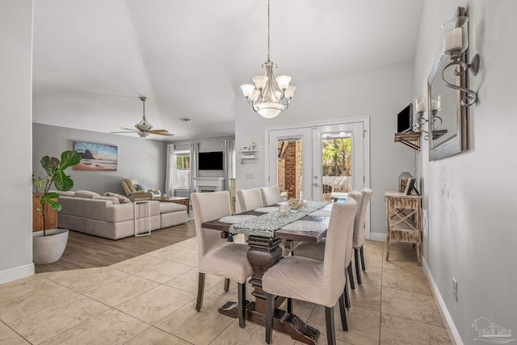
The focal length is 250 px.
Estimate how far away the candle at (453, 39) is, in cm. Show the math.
Edges: (461, 28), (445, 53)
True size ≈ 15.6 cm
Size in the image = sqrt((461 - 445)^2 + (53 - 28)^2) = 30 px
Distance from the camera = focal length * true size / size in the image = 250 * 15.6 / 30 = 130.0 cm
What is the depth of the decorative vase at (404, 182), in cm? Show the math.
Edges: (410, 172), (398, 191)
True size ≈ 31.2 cm
Size in the image = sqrt((410 - 398)^2 + (191 - 172)^2) = 22 px
Distance from the camera = focal length * true size / size in the image = 250 * 31.2 / 22 = 354.5 cm
